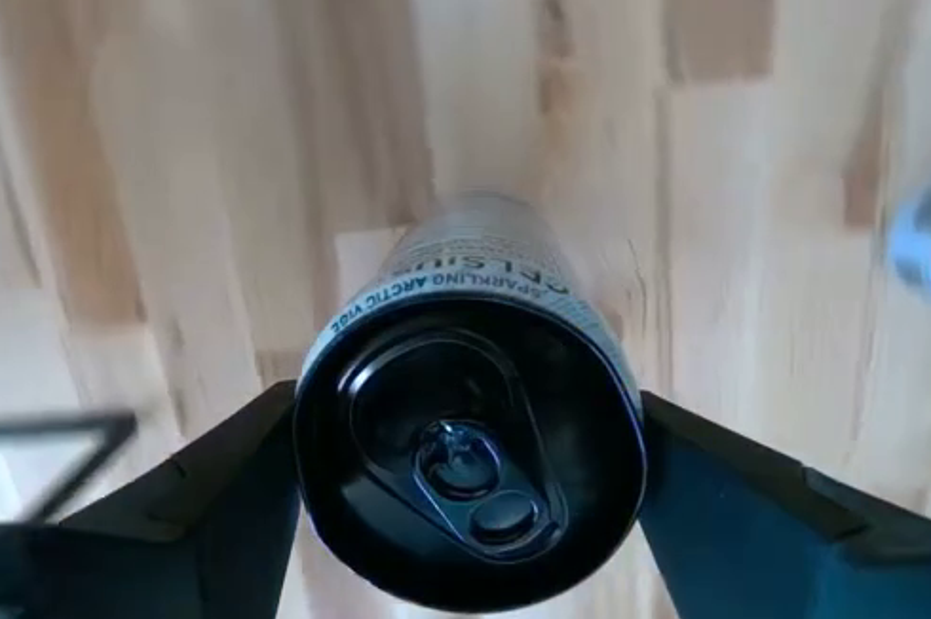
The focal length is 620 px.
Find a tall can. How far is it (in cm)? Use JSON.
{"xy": [470, 416], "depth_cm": 9.1}
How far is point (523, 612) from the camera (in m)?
0.318
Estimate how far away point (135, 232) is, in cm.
26.1
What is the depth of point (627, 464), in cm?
9.2
